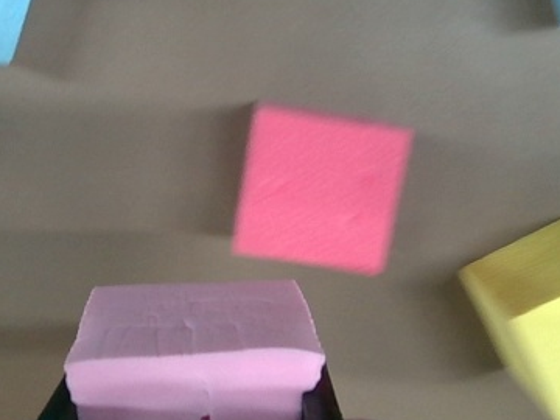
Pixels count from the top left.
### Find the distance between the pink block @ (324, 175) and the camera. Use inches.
About 9.3 inches

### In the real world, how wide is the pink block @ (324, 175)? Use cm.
About 6.2 centimeters

